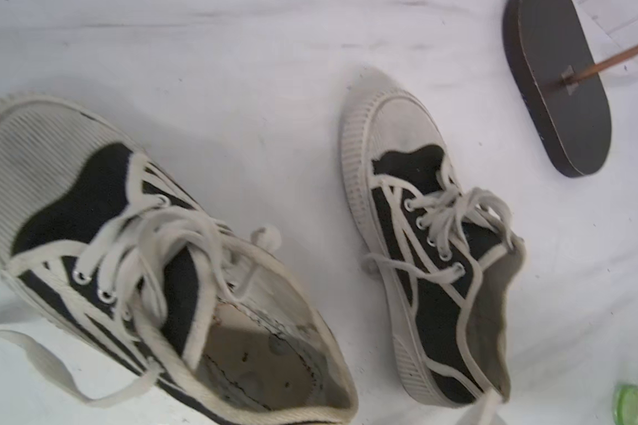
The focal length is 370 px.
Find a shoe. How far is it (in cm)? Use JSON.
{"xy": [445, 246], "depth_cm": 25.2}
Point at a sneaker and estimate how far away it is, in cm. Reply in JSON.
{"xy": [84, 225], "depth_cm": 16.4}
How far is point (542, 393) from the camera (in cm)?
44.3
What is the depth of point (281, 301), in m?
0.200
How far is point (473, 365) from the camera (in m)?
0.260
